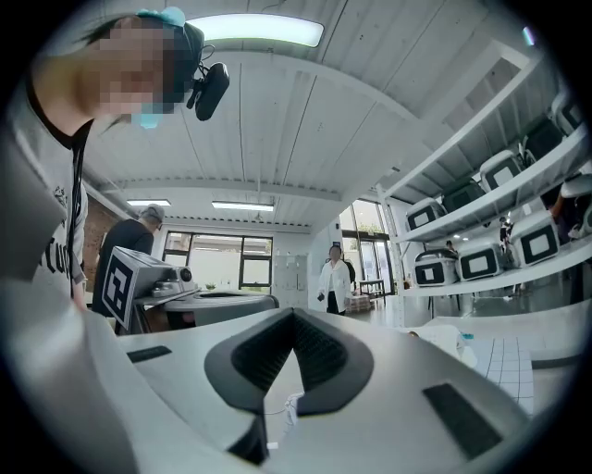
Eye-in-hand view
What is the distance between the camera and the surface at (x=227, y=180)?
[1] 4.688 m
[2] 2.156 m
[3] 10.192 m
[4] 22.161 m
2
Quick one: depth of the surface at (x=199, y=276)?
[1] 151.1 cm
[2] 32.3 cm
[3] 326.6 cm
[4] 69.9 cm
3
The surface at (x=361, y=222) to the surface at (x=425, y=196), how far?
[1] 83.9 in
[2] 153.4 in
2
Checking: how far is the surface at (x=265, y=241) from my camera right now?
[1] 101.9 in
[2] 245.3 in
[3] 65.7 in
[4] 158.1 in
4
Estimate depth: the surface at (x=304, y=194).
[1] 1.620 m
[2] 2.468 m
2
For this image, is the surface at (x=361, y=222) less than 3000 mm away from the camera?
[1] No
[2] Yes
1
